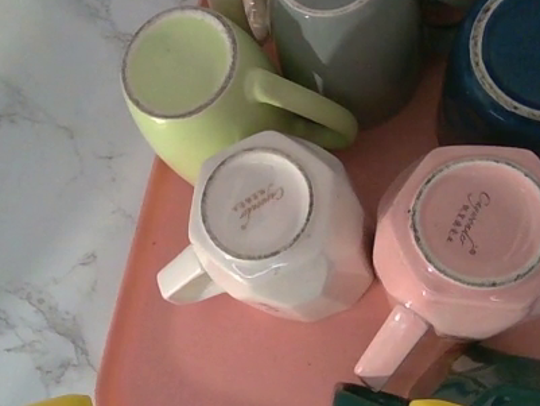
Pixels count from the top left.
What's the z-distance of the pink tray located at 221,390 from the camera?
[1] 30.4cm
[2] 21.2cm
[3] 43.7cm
[1]
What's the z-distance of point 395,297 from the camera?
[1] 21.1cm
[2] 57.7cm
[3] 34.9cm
[1]
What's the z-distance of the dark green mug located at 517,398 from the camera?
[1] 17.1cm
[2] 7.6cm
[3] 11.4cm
[1]
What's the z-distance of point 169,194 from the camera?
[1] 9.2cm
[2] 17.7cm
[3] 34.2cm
[3]
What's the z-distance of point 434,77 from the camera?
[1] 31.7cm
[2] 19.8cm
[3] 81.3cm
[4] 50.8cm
[1]
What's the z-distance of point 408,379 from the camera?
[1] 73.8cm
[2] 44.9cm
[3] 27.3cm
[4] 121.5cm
[3]
